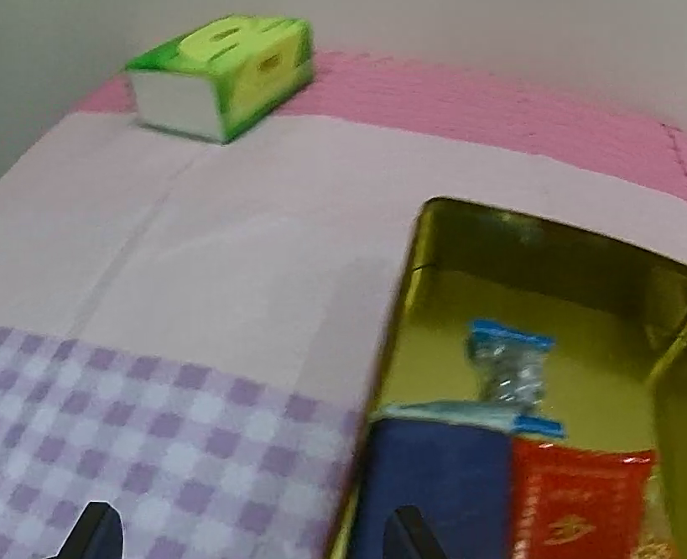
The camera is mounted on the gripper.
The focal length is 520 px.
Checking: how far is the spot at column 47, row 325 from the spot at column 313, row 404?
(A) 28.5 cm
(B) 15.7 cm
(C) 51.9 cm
(B) 15.7 cm
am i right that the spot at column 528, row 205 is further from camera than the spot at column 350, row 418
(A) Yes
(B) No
(A) Yes
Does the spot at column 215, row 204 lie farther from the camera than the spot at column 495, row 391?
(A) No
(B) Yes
(B) Yes
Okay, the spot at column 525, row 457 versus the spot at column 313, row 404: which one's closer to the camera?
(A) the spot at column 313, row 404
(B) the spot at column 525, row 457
(B) the spot at column 525, row 457
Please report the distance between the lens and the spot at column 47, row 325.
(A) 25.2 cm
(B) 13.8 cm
(A) 25.2 cm
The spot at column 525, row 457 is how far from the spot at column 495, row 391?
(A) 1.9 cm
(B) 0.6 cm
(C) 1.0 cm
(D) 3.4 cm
(D) 3.4 cm
